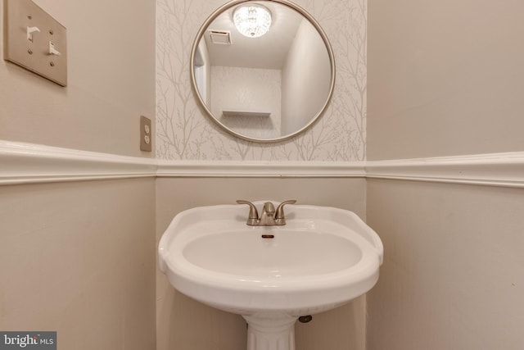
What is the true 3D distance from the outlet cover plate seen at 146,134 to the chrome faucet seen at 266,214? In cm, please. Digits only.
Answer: 47.6
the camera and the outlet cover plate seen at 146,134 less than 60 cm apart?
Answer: no
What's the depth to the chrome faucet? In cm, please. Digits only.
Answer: 96.9
